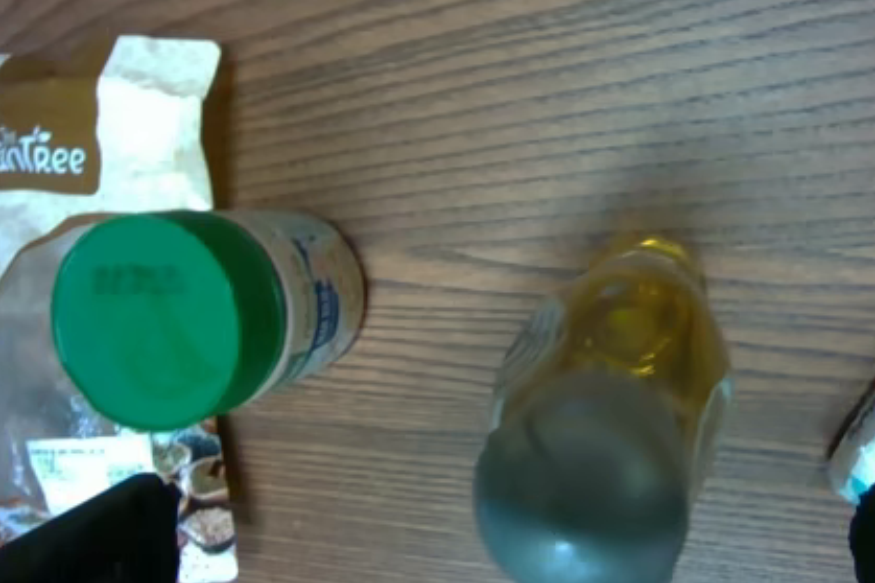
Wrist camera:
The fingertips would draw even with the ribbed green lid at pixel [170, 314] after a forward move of 100 mm.
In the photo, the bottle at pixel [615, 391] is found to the right of the gripper.
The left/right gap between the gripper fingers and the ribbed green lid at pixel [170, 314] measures 106 mm to the left.
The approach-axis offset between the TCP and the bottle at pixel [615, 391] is 14 mm.
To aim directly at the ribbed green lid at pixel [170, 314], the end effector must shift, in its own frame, down.
